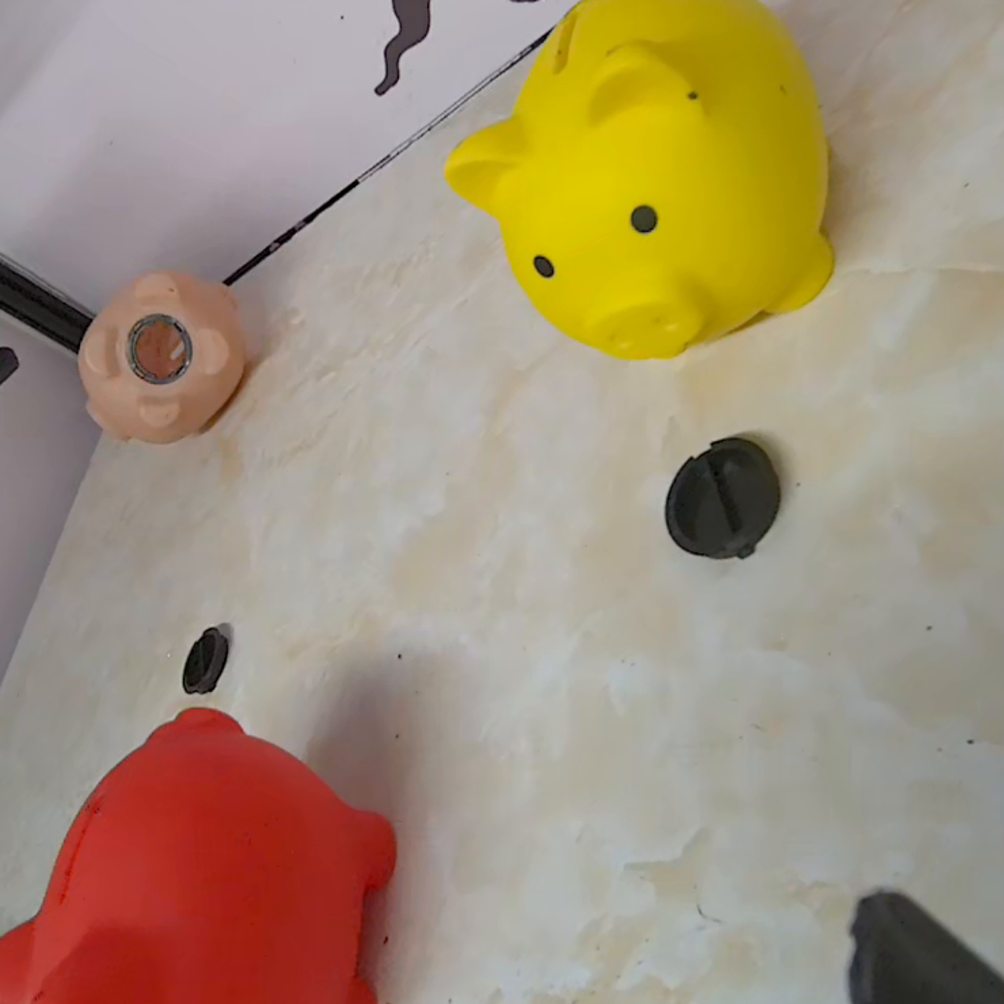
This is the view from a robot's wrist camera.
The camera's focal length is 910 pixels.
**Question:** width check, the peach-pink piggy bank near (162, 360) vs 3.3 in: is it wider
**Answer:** yes

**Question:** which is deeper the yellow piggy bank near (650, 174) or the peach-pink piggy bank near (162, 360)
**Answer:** the peach-pink piggy bank

